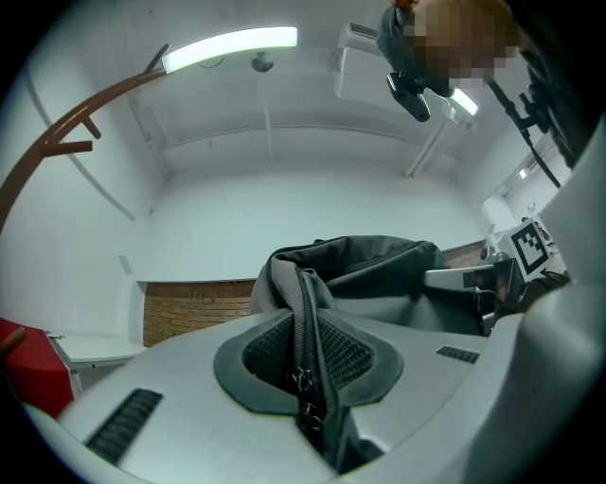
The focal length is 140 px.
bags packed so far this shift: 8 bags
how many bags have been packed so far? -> 8 bags have been packed so far this shift.
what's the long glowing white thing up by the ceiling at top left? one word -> light
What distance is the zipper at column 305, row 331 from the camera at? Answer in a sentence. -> As far as I can tell, the zipper at column 305, row 331 is 0.10 m from the camera.
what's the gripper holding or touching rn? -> dark grey zippered fabric bag
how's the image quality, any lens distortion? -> well lit, strong fisheye distortion
